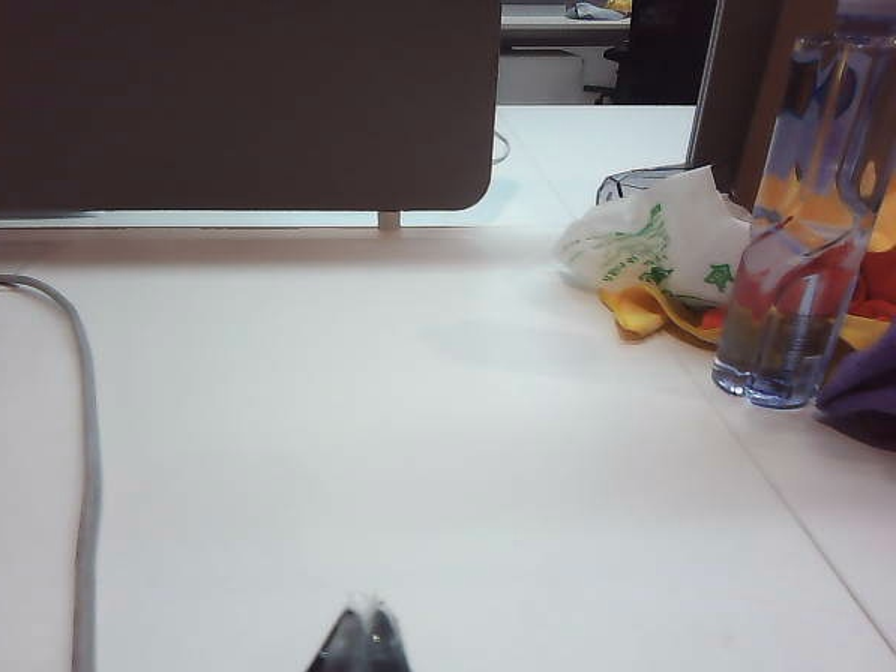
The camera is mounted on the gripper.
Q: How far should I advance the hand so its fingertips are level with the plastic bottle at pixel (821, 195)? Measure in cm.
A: Approximately 27.0 cm.
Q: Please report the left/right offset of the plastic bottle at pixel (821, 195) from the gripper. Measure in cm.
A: 21.3 cm right, more or less.
